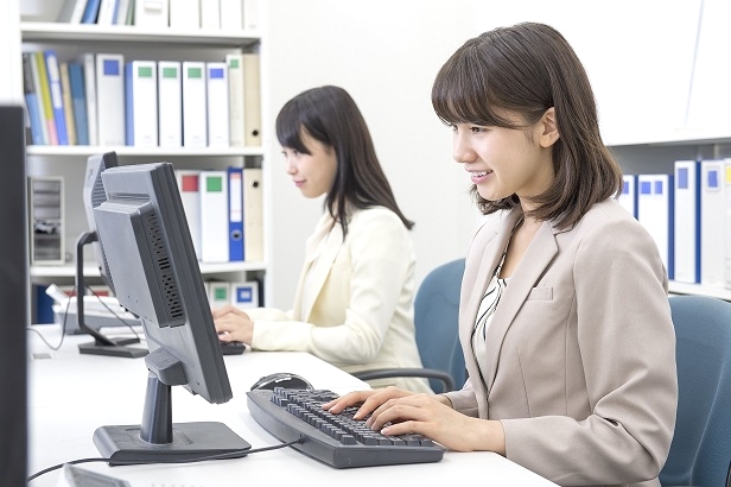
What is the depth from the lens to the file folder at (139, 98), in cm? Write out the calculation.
Opposite edges: (141, 60), (142, 147)
Physical size across the view: about 28.9 cm
Size in pixels = sqrt((142 - 141)^2 + (147 - 60)^2) = 87 px
Focal length: about 1000 px
Distance = focal length * physical size / size in pixels = 1000 * 28.9 / 87 = 332.2 cm
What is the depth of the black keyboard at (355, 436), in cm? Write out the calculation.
Opposite edges: (247, 392), (442, 457)
Physical size across the view: about 26.8 cm
Size in pixels = sqrt((442 - 247)^2 + (457 - 392)^2) = 206 px
Distance = focal length * physical size / size in pixels = 1000 * 26.8 / 206 = 130.1 cm
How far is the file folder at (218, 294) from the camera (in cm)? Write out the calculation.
Opposite edges: (215, 281), (215, 309)
Physical size across the view: about 9.6 cm
Size in pixels = 309 - 281 = 28 px
Distance = focal length * physical size / size in pixels = 1000 * 9.6 / 28 = 342.9 cm
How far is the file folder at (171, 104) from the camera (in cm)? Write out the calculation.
Opposite edges: (169, 61), (170, 148)
Physical size across the view: about 29.1 cm
Size in pixels = sqrt((170 - 169)^2 + (148 - 61)^2) = 87 px
Distance = focal length * physical size / size in pixels = 1000 * 29.1 / 87 = 334.5 cm
